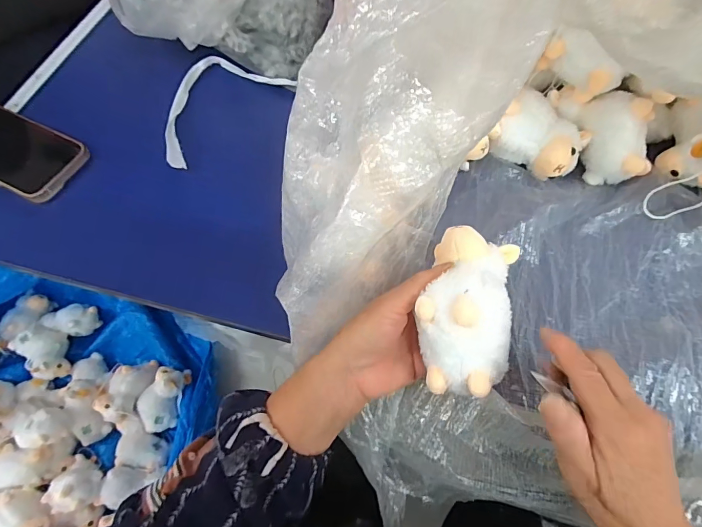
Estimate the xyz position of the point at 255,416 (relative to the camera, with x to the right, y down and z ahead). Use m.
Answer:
(-0.065, 0.106, 0.283)

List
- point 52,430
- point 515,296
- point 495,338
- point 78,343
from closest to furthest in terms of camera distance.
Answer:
point 495,338
point 515,296
point 52,430
point 78,343

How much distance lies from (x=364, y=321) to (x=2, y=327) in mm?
907

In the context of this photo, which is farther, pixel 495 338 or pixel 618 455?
pixel 495 338

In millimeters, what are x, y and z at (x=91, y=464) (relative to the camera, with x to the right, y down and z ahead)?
(-474, 371, 785)

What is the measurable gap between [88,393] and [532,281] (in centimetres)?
81.3

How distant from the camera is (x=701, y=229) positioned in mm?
343

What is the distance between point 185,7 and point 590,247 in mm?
462

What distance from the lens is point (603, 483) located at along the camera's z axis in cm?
20.9

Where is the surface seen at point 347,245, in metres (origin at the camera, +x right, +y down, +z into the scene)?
(-0.001, -0.011, 0.233)

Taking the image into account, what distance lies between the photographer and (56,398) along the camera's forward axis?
80.7 cm

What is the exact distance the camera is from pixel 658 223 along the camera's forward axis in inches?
13.84

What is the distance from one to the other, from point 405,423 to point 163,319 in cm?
71.6

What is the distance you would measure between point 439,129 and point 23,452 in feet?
2.917

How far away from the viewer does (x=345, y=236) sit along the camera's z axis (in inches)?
9.11

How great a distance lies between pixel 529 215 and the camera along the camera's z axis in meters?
0.361

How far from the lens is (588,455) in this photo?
213 millimetres

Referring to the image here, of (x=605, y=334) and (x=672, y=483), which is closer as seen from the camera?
(x=672, y=483)

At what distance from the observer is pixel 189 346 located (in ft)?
2.876

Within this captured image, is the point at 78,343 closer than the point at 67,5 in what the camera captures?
No

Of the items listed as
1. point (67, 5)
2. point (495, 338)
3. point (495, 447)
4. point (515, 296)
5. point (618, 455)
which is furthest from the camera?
point (67, 5)

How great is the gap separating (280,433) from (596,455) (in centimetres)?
20.1

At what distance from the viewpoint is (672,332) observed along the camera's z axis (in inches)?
12.20
